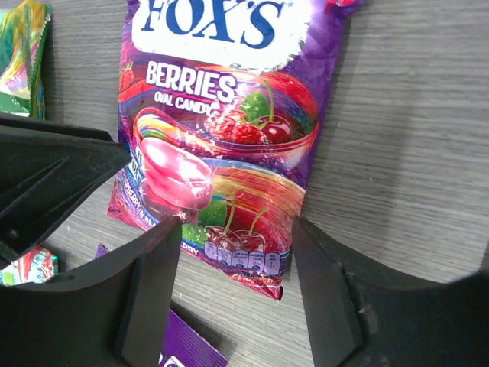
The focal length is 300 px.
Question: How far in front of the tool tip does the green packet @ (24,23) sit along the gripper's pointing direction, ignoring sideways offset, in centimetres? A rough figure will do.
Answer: About 15 cm.

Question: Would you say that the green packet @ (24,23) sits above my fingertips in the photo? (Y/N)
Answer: Y.

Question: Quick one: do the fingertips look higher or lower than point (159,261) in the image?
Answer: Higher.

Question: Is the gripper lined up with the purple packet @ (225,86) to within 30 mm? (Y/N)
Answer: N.

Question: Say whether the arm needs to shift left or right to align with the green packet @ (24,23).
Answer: Left.

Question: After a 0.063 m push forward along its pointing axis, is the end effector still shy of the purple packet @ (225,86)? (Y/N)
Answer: N.

